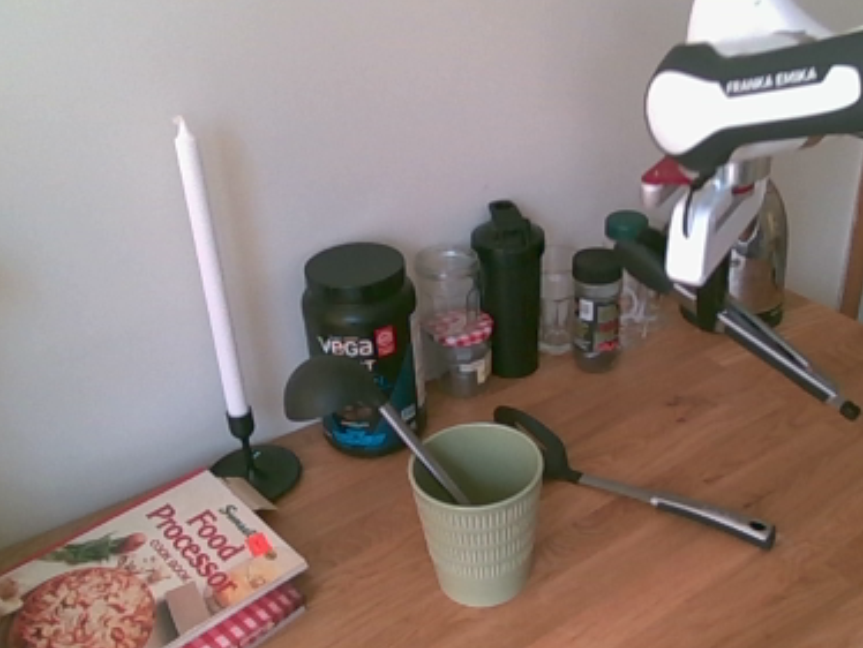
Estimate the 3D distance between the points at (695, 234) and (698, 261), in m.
0.027
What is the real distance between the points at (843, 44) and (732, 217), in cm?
31.5
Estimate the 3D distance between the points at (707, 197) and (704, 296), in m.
0.160
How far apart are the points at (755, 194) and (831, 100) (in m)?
0.339
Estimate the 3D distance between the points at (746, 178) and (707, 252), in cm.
8.2
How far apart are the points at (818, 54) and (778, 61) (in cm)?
3.2
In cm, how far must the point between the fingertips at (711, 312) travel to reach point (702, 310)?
1.3
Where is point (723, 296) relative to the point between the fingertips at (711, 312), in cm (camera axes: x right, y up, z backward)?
0.8, 1.6, 1.6
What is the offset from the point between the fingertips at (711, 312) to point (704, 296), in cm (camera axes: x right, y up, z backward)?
-1.1, 1.6, 2.0
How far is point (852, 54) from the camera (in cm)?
55.6
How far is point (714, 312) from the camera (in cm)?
94.1
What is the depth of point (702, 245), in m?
0.814
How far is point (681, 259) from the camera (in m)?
0.823
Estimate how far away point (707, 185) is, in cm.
81.4
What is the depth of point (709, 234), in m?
0.822
